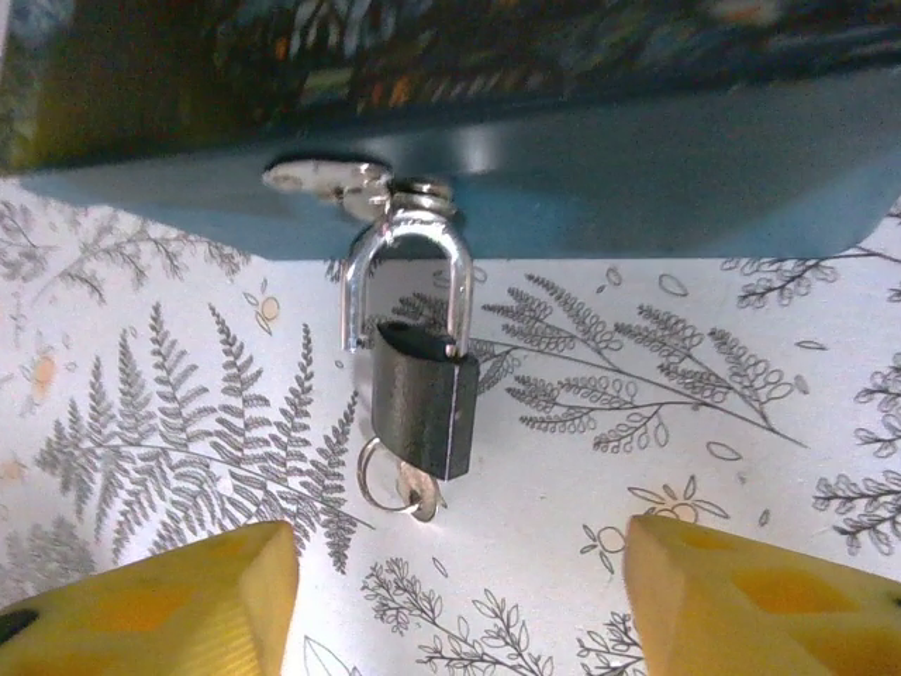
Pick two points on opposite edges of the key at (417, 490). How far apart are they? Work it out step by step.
Real size ≈ 1.4 cm
Endpoints: (398, 471), (437, 510)
Size in the image = sqrt((437 - 398)^2 + (510 - 471)^2) = 55 px
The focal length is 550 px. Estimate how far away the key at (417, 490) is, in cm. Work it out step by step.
Distance = focal length * real size / size in the image = 550 * 1.4 / 55 = 14.0 cm
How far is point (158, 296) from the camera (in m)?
0.200
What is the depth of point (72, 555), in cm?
20.3
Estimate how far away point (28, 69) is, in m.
0.095
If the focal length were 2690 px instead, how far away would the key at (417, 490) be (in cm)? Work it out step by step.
Distance = focal length * real size / size in the image = 2690 * 1.4 / 55 = 68.5 cm
